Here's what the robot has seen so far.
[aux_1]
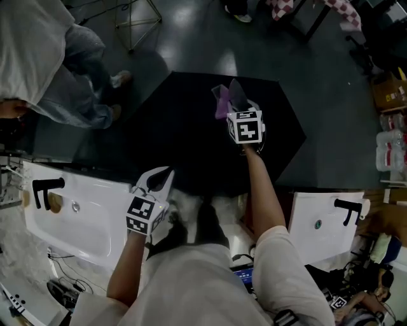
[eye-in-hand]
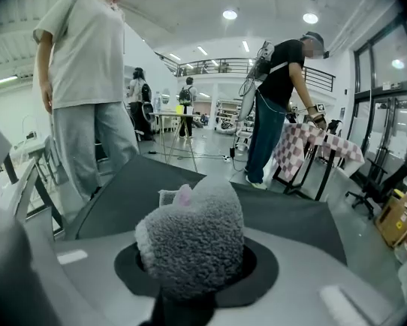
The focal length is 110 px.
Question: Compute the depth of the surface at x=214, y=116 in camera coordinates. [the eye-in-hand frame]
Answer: 5.34 m

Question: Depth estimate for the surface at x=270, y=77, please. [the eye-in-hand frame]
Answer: 0.77 m

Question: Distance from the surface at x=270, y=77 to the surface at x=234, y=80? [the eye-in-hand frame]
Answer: 4.63 m

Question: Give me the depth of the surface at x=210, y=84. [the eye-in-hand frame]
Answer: 4.94 m

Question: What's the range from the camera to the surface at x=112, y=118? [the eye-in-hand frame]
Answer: 0.48 m

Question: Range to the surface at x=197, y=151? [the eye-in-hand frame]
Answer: 2.12 m

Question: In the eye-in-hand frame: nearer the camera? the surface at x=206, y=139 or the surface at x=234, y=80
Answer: The surface at x=206, y=139

